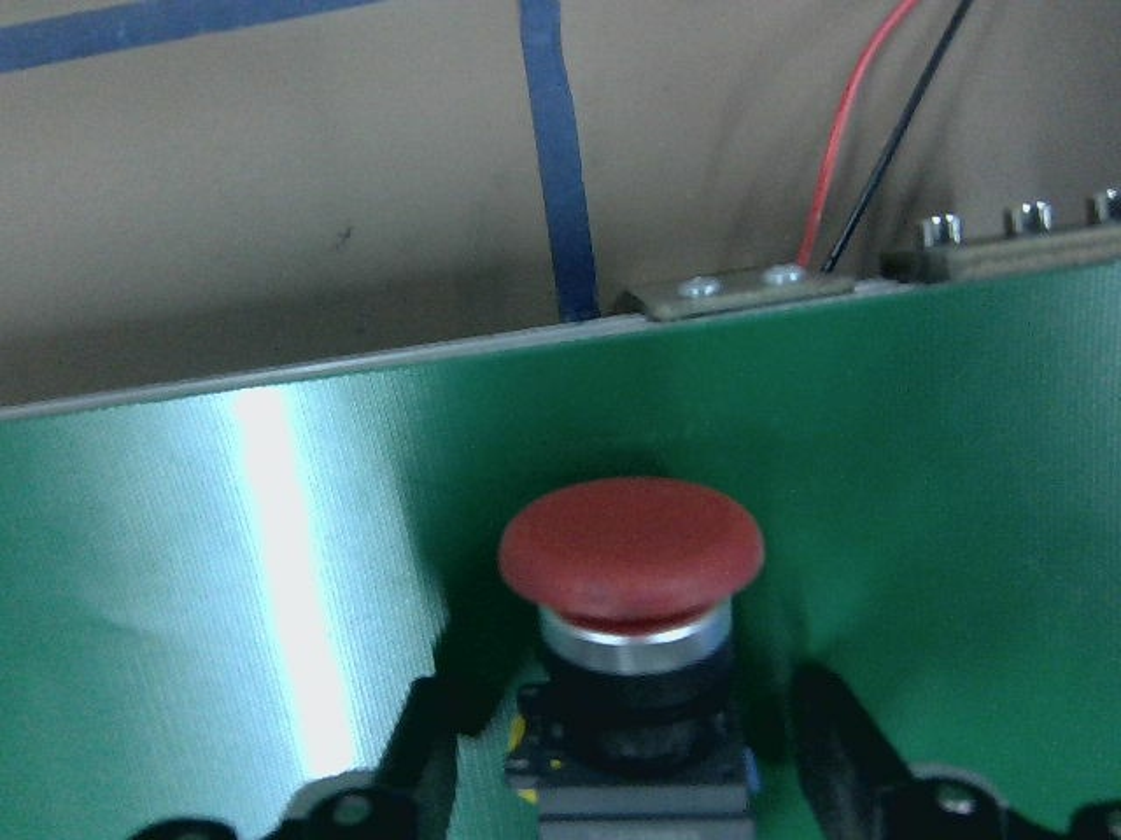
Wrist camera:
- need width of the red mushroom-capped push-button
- 3.9 centimeters
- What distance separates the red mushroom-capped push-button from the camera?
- 11.4 centimeters
